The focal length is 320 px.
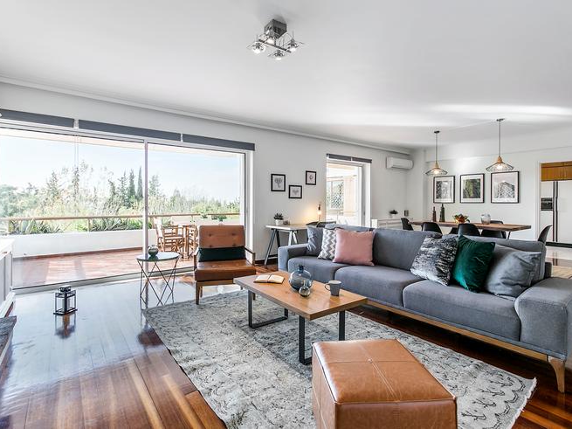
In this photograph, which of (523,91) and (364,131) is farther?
(364,131)

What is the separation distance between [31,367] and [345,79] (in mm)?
3873

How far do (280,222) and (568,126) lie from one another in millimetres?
5552

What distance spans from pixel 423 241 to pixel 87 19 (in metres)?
3.58

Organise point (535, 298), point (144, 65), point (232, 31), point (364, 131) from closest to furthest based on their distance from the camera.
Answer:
1. point (535, 298)
2. point (232, 31)
3. point (144, 65)
4. point (364, 131)

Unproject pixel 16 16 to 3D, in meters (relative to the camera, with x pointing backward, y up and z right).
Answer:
(-2.38, 1.52, -2.08)

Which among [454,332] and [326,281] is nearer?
[454,332]

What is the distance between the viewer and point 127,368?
218 cm

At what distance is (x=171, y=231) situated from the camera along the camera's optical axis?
18.7ft

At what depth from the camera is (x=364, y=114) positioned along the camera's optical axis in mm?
5141

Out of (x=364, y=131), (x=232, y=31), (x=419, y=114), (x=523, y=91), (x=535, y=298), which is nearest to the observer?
(x=535, y=298)

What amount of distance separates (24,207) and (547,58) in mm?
6326

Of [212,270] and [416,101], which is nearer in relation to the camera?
[212,270]

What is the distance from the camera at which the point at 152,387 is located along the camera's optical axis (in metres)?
1.96

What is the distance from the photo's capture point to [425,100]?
4.45 meters

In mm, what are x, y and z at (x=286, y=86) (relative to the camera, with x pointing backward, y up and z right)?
(-3905, 1556, -4)

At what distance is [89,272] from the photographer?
4761 millimetres

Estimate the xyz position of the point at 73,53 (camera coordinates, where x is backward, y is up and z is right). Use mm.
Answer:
(-2974, 1532, -2025)

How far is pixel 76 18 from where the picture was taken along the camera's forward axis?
2.42 m

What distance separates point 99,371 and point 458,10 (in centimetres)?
360

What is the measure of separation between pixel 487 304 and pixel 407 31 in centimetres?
222

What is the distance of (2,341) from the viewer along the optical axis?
1.64 m

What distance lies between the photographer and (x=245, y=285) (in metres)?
2.83
